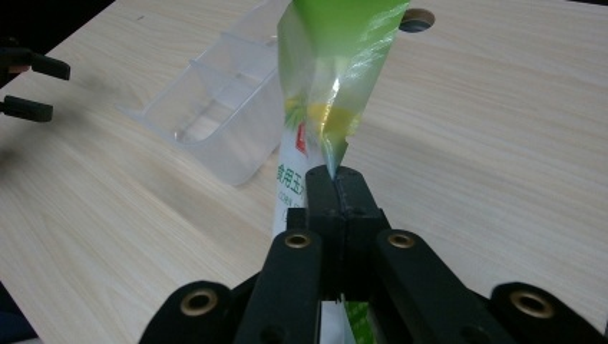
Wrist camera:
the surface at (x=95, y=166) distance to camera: 37.9 centimetres
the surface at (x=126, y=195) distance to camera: 34.5 centimetres
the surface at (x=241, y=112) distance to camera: 25.2 centimetres
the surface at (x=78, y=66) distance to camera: 50.2 centimetres
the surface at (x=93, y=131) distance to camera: 41.3 centimetres
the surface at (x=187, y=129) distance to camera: 37.6 centimetres
